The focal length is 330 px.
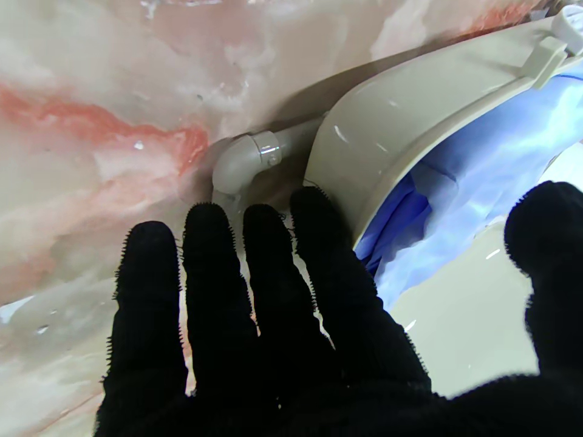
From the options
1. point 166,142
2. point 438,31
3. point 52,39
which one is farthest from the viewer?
point 438,31

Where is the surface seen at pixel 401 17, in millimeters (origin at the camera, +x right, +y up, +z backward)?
(58, 106, -171)

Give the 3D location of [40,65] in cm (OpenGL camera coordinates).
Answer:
(-7.3, 4.5, -9.9)

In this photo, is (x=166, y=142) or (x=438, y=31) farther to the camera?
(x=438, y=31)

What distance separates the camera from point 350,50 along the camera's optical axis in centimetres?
16.6

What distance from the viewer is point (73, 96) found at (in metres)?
0.11

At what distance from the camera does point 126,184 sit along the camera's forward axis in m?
0.14

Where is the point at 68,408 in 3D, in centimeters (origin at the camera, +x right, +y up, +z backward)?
(-15.4, -13.1, -23.3)

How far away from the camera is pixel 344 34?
0.16 metres

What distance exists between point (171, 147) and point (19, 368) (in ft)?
0.48

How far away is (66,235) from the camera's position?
14.1cm

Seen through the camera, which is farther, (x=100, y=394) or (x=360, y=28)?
(x=100, y=394)

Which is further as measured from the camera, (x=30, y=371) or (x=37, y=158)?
(x=30, y=371)

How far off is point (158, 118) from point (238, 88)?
0.04 m

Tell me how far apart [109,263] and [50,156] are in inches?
2.58

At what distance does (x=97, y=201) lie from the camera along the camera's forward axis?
0.14 meters

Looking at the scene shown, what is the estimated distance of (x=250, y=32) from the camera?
0.425ft

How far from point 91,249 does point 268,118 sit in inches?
4.04

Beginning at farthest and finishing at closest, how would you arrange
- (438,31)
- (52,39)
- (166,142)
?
(438,31), (166,142), (52,39)

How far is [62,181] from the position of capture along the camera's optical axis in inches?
4.92

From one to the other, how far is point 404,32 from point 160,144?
143 mm

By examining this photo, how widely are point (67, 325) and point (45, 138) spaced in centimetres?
11.1

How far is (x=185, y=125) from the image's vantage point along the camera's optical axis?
0.14 metres
